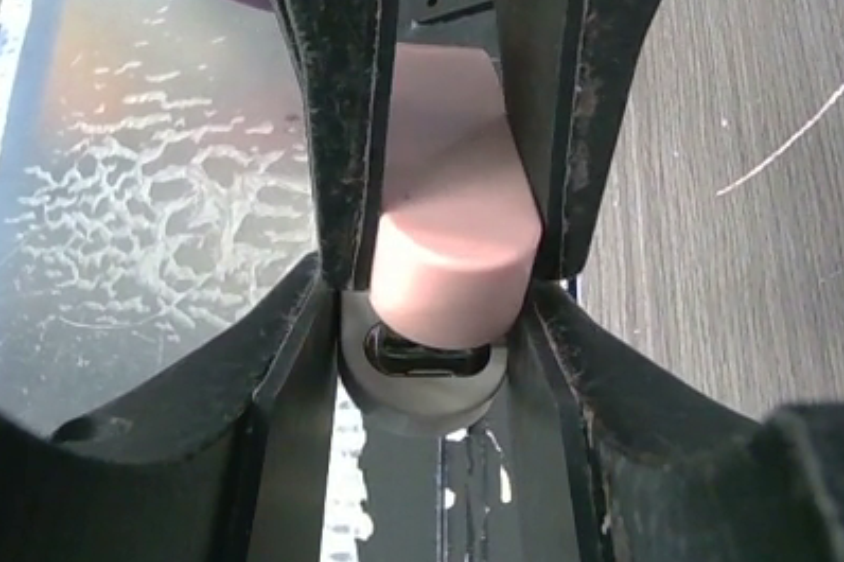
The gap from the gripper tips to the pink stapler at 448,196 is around 4.4 centimetres.
